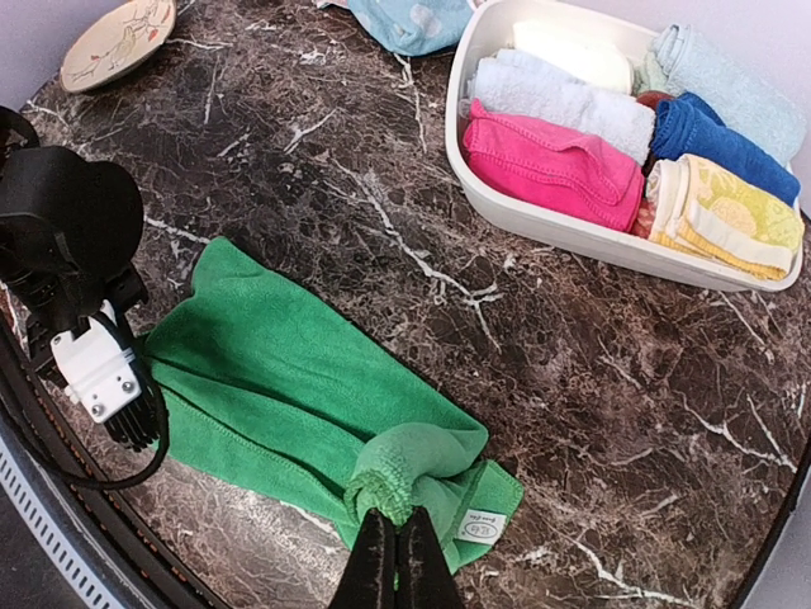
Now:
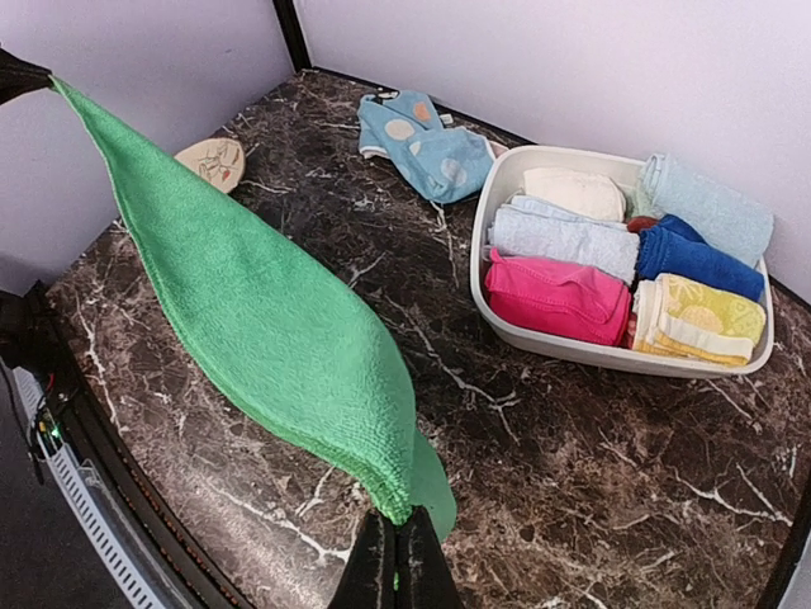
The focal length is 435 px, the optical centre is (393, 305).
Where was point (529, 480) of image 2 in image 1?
[512, 398]
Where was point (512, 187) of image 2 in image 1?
[498, 42]
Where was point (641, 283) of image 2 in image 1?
[661, 163]
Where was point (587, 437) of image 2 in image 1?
[584, 347]
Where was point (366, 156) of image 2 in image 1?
[319, 6]
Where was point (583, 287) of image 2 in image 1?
[591, 156]
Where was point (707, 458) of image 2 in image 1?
[718, 386]
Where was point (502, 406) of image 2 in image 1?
[479, 301]
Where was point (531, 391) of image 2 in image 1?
[516, 284]
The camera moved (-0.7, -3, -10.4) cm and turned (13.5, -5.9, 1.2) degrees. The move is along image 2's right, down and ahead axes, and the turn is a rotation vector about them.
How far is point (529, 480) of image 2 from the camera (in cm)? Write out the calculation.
Match in image 1: (512, 398)
Lens distortion: too large to triangulate
Estimated depth ≈ 39.6 cm
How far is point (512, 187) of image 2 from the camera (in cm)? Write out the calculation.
Match in image 1: (498, 42)
Lens distortion: too large to triangulate
Estimated depth ≈ 51.8 cm
